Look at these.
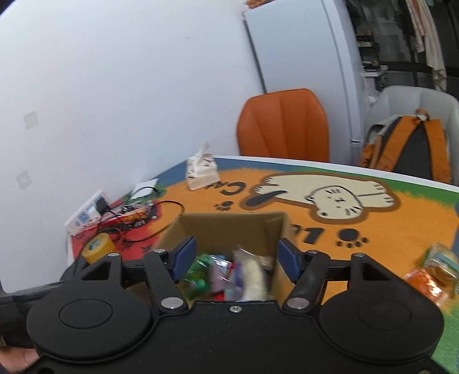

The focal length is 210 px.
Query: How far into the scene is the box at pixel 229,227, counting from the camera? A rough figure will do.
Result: About 27cm
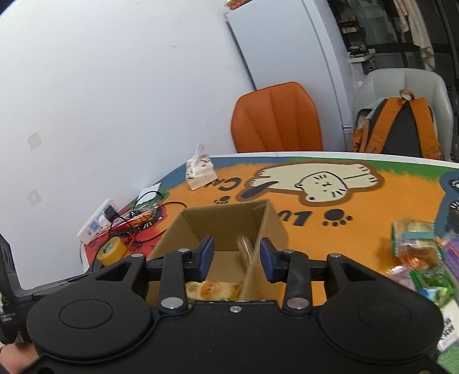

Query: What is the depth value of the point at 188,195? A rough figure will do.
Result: About 64cm
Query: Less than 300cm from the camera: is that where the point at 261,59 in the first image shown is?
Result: Yep
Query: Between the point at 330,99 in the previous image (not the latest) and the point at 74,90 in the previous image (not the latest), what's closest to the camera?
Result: The point at 74,90 in the previous image (not the latest)
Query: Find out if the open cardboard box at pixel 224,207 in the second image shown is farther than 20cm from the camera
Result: Yep
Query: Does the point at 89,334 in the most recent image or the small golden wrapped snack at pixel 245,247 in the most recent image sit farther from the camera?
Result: The small golden wrapped snack at pixel 245,247 in the most recent image
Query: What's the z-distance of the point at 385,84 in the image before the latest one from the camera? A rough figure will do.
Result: About 174cm
